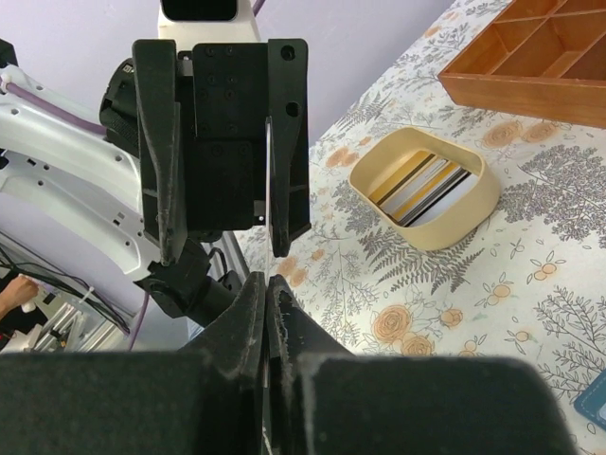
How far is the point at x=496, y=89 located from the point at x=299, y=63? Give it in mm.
323 mm

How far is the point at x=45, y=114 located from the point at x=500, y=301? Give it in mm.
400 mm

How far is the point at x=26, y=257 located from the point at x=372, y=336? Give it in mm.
672 mm

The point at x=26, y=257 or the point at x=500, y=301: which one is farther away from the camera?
The point at x=26, y=257

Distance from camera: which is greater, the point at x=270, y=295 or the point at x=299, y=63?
The point at x=299, y=63

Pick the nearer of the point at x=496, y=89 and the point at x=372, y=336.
The point at x=372, y=336

